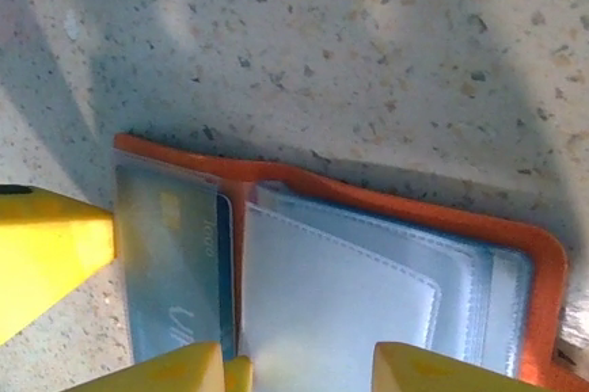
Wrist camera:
Question: If the aim is to nudge the wallet located at (x=339, y=269) so it ends up further from the teal credit card located at (x=174, y=227), should the gripper contact the wallet located at (x=339, y=269) on its left or right side from the camera's perspective?
Answer: left

Question: In a mirror-image copy of this picture, where would the wallet located at (x=339, y=269) be relative to the teal credit card located at (x=174, y=227): left or right?
Answer: left

